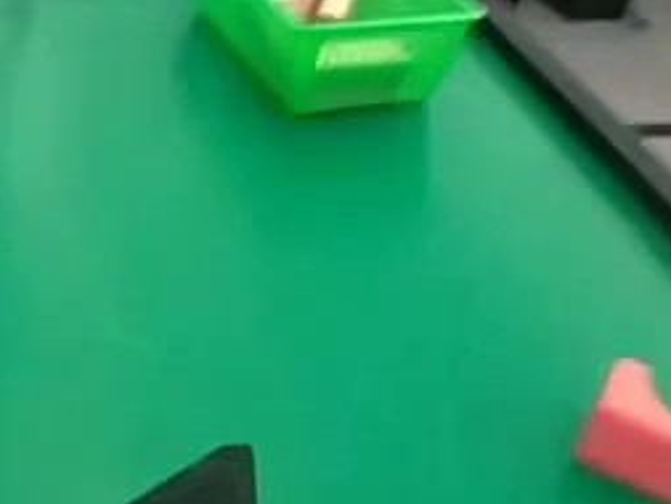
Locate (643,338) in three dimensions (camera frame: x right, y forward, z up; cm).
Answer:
(13.3, 36.1, -3.7)

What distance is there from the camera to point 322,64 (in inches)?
16.65

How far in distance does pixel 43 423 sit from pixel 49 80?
211 mm

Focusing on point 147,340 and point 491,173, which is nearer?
point 147,340

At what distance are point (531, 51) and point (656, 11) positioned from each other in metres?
2.67

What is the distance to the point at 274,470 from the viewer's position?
275mm

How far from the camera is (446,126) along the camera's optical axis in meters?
0.47

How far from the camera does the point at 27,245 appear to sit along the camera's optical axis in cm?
33.7

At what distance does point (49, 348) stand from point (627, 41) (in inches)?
106.20

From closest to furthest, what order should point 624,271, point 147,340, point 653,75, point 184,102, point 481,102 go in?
point 147,340 < point 624,271 < point 184,102 < point 481,102 < point 653,75

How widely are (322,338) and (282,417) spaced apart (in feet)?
0.14

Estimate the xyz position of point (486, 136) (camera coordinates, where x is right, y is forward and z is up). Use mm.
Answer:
(82, 466, 61)

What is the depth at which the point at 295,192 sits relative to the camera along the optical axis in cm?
39.6

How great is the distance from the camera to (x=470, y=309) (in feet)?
1.16

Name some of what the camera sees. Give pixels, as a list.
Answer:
- pink block (669, 433)

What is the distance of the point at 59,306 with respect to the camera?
315mm

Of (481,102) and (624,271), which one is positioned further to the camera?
(481,102)

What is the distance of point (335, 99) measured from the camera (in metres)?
0.45
